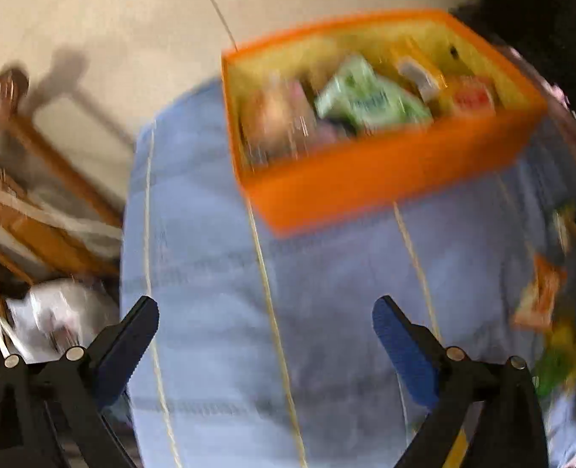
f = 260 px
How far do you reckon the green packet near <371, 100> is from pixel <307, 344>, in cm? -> 24
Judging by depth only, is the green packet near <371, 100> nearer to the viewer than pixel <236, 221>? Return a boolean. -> True
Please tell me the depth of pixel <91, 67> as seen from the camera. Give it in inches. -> 11
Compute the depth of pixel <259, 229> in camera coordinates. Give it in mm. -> 282
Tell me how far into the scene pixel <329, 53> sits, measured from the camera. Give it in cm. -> 28
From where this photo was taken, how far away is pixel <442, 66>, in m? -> 0.29
